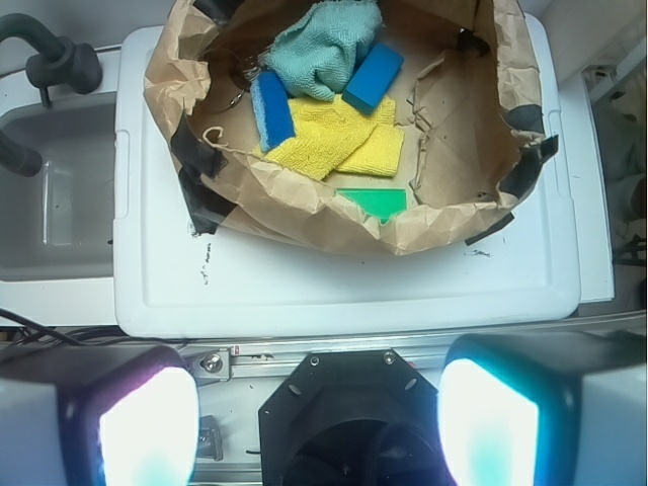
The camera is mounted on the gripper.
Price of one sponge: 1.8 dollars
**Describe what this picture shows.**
A robot's gripper hangs over an open brown paper bag holding cloths and colourful blocks, on a white surface beside a grey sink.

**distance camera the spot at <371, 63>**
It's 281 mm away.

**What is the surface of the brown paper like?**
It is crinkled and creased.

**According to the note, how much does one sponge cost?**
1.8 dollars

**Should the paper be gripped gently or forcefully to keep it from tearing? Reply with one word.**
Gently

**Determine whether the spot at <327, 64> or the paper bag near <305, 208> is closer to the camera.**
The paper bag near <305, 208>, by the look of it.

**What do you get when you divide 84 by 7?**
12

